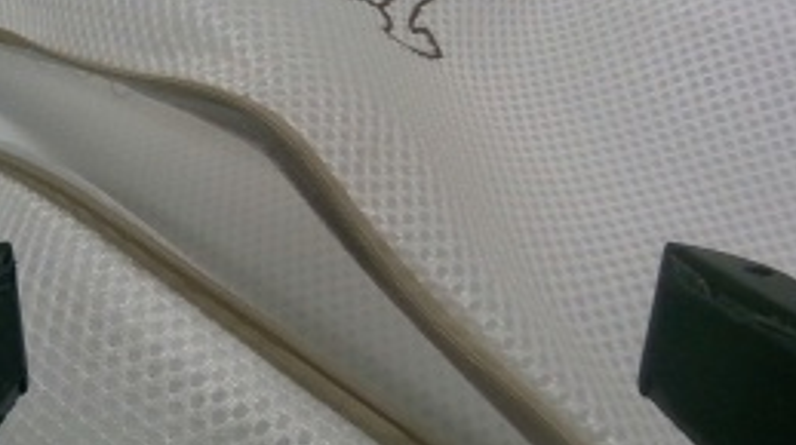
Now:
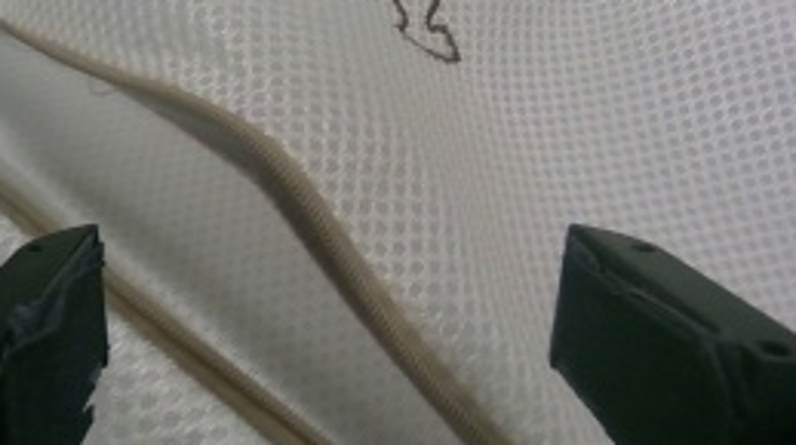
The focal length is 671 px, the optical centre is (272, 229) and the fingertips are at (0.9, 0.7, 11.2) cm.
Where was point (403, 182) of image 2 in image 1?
[392, 149]
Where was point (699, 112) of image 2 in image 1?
[680, 96]
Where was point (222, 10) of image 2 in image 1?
[227, 14]
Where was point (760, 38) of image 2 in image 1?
[730, 29]
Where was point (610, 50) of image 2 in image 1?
[579, 43]
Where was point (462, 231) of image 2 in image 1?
[450, 193]
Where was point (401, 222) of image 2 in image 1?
[392, 181]
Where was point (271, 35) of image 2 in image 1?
[271, 32]
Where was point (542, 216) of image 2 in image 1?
[530, 189]
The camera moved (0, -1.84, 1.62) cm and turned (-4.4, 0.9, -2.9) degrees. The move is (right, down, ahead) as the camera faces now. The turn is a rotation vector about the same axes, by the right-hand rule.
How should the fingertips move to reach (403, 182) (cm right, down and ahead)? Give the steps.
Same point in image 1: (392, 149)
Lens distortion: small
With the camera's turn undone = (392, 149) rotated by (4.4, -0.9, 2.9) degrees = (388, 102)
Shift in y = 102 - 182 = -80 px
Pixels from centre = 102 - 229 = -127 px
Depth = (focal length * move down - pixels from centre * move ahead) / shift = (671 * (-1.84) - (-127) * 1.62) / (-80) = (-1234.64 - (-205.74)) / (-80) = -1028.9 / (-80) = 12.9 cm
Right of the camera = (x - centre x) * depth / focal length = (403 - 272) * 12.9 / 671 = 2.5 cm
Down from the camera = (y - centre y) * depth / focal length = (182 - 229) * 12.9 / 671 = -0.9 cm
From the fingertips = (right, down, depth) - fingertips = (2.5, -0.9, 12.9) - (0.9, 0.7, 11.2) = (1.6, -1.6, 1.7) cm
Between the fingers? no
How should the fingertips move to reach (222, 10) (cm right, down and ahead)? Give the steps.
Same point in image 1: (227, 14)
Lens distortion: small
With the camera's turn undone = (227, 14) rotated by (4.4, -0.9, 2.9) degrees = (228, -47)
Shift in y = -47 - 10 = -57 px
Pixels from centre = -47 - 229 = -276 px
Depth = (focal length * move down - pixels from centre * move ahead) / shift = (671 * (-1.84) - (-276) * 1.62) / (-57) = (-1234.64 - (-447.12)) / (-57) = -787.52 / (-57) = 13.8 cm
Right of the camera = (x - centre x) * depth / focal length = (222 - 272) * 13.8 / 671 = -1.0 cm
Down from the camera = (y - centre y) * depth / focal length = (10 - 229) * 13.8 / 671 = -4.5 cm
From the fingertips = (right, down, depth) - fingertips = (-1.0, -4.5, 13.8) - (0.9, 0.7, 11.2) = (-1.9, -5.2, 2.6) cm
Between the fingers? no
